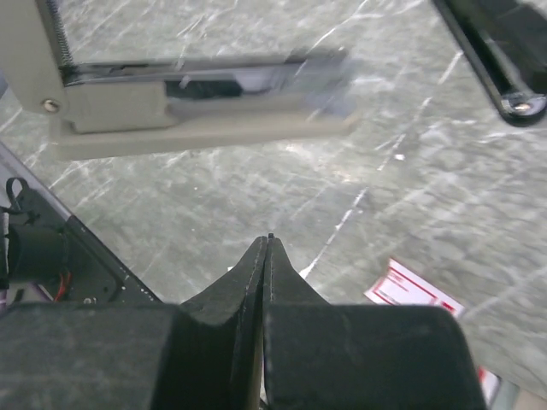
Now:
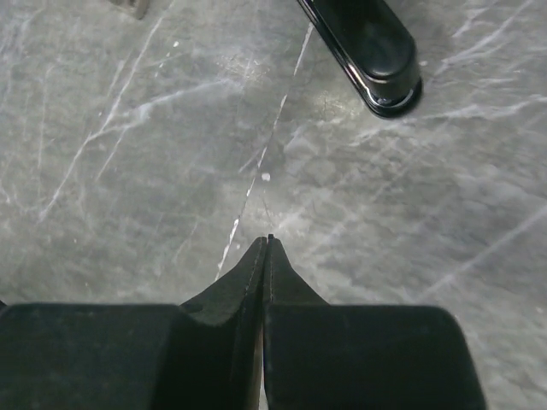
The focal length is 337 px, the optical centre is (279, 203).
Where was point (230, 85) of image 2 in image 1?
[382, 84]
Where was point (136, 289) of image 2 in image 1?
[244, 240]
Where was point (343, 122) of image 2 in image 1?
[475, 124]
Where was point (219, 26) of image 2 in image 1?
[382, 41]
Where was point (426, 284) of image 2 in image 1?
[535, 266]
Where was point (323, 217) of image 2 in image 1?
[446, 196]
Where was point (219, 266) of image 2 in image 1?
[337, 227]
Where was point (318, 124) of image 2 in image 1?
[454, 122]
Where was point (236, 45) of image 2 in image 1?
[394, 56]
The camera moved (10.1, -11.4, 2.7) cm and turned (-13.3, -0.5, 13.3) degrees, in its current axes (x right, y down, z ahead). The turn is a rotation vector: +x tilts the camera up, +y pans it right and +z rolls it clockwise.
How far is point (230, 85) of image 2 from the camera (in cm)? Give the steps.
Match in image 1: (382, 84)
Lens distortion: small
Without the rotation = (382, 84) rotated by (13.3, 0.5, -13.3) degrees = (355, -39)
Parallax in x = 355 - 230 = 125 px
Pixels from centre = 355 - 279 = 76 px
Depth = (focal length * move right - pixels from centre * move ahead) / parallax = (337 * 10.1 - 76 * 2.7) / 125 = (3403.7 - 205.2) / 125 = 3198.5 / 125 = 25.6 cm
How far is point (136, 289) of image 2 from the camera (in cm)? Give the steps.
Match in image 1: (244, 240)
Lens distortion: small
Without the rotation = (244, 240) rotated by (13.3, 0.5, -13.3) degrees = (247, 169)
Parallax in y = 169 - 289 = -120 px
Pixels from centre = 169 - 203 = -34 px
Depth = (focal length * move down - pixels from centre * move ahead) / parallax = (337 * (-11.4) - (-34) * 2.7) / (-120) = (-3841.8 - (-91.8)) / (-120) = -3750 / (-120) = 31.2 cm
